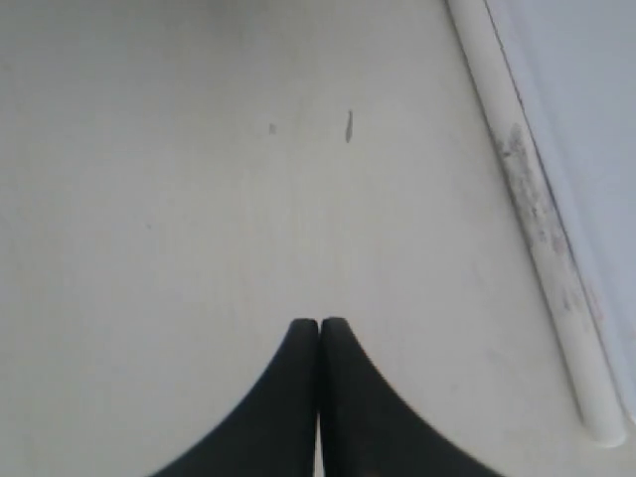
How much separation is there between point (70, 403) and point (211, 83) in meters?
0.14

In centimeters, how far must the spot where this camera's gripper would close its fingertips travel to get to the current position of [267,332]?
8.2

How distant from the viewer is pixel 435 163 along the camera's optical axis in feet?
0.69

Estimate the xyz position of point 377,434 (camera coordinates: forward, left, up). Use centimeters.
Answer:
(7.0, -0.9, -3.1)

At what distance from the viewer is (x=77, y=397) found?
0.19 meters

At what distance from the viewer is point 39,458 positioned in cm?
18.7

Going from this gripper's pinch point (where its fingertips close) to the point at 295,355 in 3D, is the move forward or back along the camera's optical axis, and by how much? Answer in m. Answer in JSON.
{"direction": "back", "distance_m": 0.025}

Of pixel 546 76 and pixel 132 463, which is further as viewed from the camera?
pixel 546 76

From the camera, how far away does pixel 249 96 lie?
21.0 cm

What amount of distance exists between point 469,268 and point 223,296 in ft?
0.34

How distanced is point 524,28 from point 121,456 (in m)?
0.24

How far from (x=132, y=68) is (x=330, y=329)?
15.7cm

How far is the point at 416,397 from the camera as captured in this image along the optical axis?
19.9cm

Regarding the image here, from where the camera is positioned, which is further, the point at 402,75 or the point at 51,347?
the point at 402,75

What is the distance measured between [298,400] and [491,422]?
150mm

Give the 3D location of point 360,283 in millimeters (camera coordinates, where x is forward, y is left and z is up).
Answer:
(202, -18, -27)

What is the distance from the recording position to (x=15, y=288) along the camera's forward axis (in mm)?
194

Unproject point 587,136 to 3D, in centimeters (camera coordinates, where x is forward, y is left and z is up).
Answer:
(21.4, -11.8, 3.6)

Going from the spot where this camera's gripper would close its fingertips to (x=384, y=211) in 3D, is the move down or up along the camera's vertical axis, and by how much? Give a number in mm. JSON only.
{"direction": "up", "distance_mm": 37}

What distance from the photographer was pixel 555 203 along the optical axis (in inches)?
8.29

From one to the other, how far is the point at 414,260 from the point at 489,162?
0.176ft

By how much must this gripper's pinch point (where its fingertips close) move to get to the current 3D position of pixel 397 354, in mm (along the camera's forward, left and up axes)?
(80, -32, -21)

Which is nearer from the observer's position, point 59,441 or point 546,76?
point 59,441

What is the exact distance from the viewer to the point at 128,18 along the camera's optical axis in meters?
0.21

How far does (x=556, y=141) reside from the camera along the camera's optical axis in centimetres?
21.4
